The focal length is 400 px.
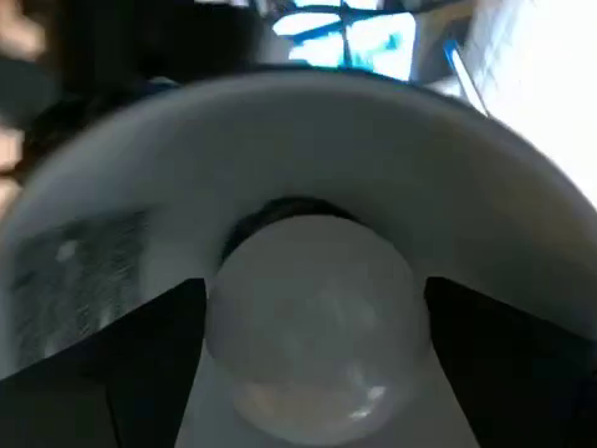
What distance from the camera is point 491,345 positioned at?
0.258 ft

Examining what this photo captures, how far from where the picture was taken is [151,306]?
8.3 cm

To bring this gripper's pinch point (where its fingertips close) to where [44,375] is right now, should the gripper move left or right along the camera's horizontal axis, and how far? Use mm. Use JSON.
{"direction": "left", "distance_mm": 43}

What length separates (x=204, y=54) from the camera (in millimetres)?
159

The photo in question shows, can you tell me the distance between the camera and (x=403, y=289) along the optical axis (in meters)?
0.10

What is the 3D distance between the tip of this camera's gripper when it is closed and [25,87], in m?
0.10

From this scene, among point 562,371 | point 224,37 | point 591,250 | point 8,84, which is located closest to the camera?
point 562,371

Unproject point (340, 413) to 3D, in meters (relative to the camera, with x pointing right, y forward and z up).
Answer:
(0.010, 0.101, -0.048)

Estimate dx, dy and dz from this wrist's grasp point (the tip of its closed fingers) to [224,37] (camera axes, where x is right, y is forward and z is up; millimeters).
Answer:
(-35, 46, 92)

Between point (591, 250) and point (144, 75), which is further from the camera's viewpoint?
point (144, 75)

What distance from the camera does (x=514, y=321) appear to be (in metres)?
0.08

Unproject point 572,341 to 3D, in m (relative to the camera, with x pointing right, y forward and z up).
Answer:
(0.046, 0.070, -0.020)

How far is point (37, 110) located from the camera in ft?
0.39

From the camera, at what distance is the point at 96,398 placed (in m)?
0.05

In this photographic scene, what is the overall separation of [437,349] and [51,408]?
0.276ft

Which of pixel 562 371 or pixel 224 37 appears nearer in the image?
pixel 562 371

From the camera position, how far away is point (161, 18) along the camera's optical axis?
0.535 ft

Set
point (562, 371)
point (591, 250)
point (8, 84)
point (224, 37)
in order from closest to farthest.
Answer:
point (562, 371), point (591, 250), point (8, 84), point (224, 37)

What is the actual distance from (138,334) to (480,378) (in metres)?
0.07

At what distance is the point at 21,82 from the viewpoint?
114 millimetres

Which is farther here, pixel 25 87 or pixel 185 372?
pixel 25 87

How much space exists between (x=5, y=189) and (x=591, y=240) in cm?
48.2

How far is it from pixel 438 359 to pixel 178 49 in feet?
0.49

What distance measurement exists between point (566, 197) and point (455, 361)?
0.04 m

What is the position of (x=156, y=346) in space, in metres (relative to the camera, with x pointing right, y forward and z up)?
(-0.026, 0.072, -0.022)

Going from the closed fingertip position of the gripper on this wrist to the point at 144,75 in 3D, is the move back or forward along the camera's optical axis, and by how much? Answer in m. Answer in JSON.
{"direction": "forward", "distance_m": 0.053}

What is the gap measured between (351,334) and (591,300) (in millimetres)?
52
